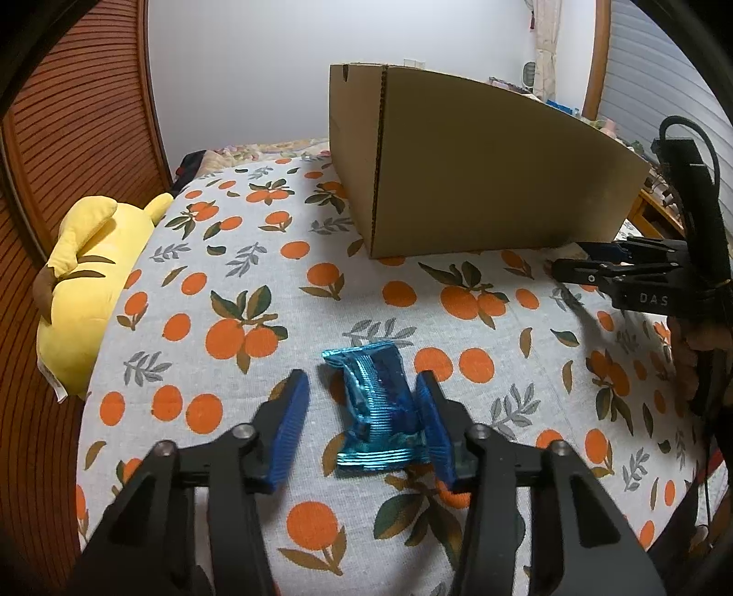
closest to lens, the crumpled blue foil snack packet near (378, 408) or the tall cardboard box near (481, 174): the crumpled blue foil snack packet
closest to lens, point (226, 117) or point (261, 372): point (261, 372)
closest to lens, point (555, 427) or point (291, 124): point (555, 427)
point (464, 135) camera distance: 124 millimeters
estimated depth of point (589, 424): 110 millimeters
